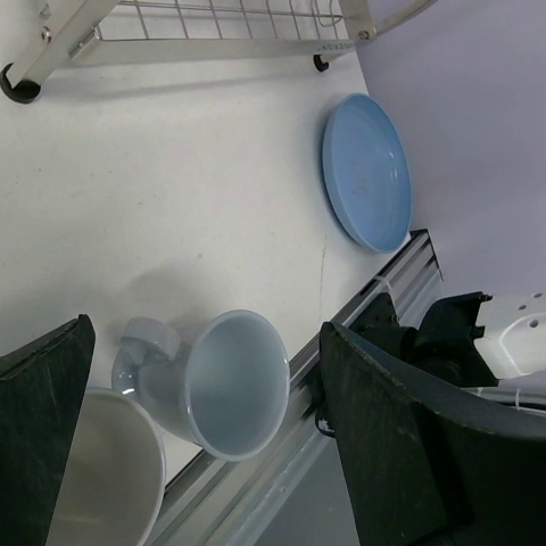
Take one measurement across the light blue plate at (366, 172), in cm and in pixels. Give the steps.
Actual span ≈ 19.5 cm
Edge pixels: (346, 97), (385, 253)
Apparent span = √((385 - 346)² + (253 - 97)²) = 161 px
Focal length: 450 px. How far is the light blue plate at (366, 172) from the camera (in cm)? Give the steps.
Depth = focal length · actual span / apparent span = 450 · 19.5 / 161 = 54.5 cm
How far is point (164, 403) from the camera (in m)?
0.251
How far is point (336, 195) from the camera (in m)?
0.494
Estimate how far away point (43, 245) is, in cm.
28.3
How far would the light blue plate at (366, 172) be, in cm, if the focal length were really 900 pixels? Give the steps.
Depth = focal length · actual span / apparent span = 900 · 19.5 / 161 = 109.0 cm
